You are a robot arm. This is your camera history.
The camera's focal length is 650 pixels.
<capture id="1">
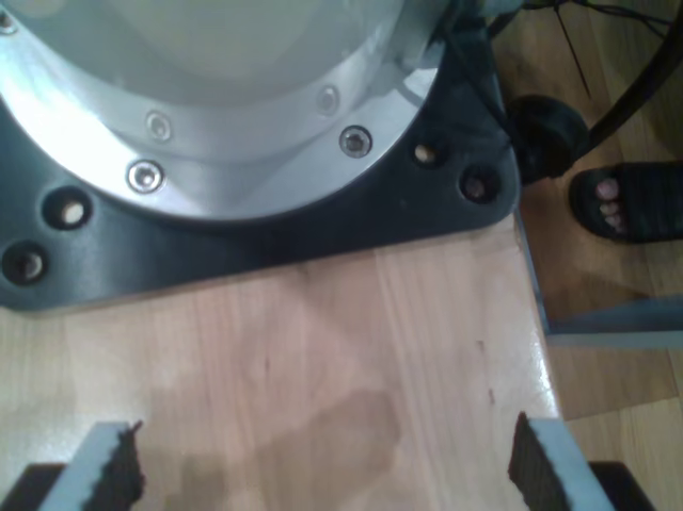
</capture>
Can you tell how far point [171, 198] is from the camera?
6.2 in
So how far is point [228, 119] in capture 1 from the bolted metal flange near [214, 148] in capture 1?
0.5 in
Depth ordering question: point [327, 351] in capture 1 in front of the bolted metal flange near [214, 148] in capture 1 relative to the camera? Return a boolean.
false
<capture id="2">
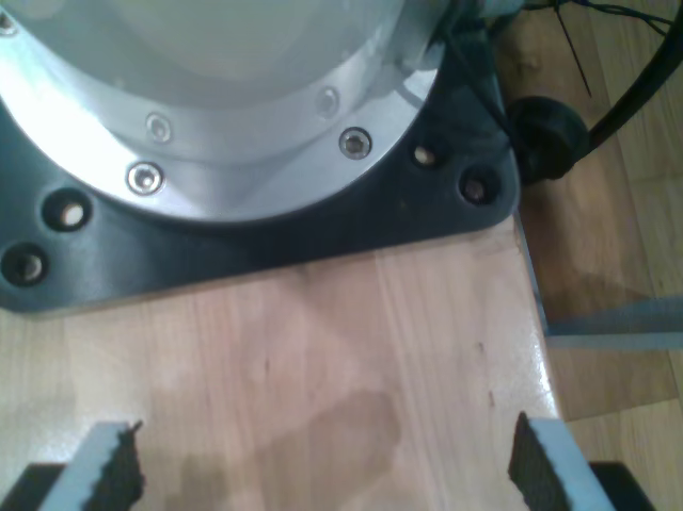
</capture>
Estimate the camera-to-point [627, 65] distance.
40.0 in
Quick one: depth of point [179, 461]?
6.8 in
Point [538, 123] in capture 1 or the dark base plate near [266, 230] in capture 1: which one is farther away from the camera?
point [538, 123] in capture 1
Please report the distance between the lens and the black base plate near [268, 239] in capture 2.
6.3 in
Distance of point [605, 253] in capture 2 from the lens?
37.9 in
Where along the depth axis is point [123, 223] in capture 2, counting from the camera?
6.3 in
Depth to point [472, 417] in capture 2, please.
7.2 in
